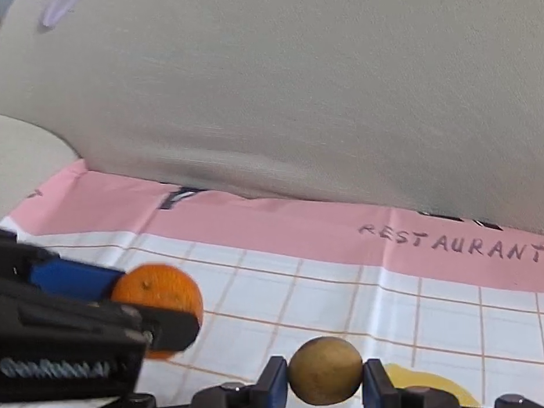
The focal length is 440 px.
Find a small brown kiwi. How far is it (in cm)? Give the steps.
Location: (324, 371)
Opposite edges: (325, 336), (325, 404)
Apparent size = 404 - 336 = 68 px
Actual size ≈ 2.3 cm
Depth = focal length × actual size / apparent size = 440 × 2.3 / 68 = 14.9 cm
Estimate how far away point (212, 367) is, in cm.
28.0
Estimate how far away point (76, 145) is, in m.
0.506
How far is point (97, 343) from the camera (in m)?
0.101
